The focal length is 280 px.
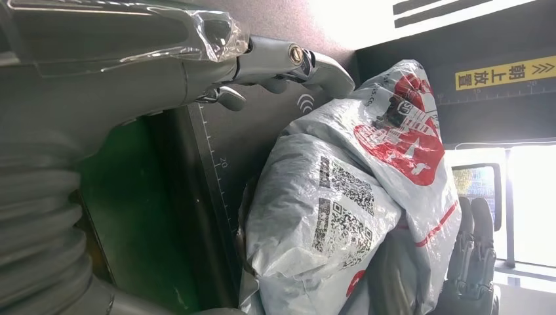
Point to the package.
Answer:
[341, 197]

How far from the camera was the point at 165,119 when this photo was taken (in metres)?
0.141
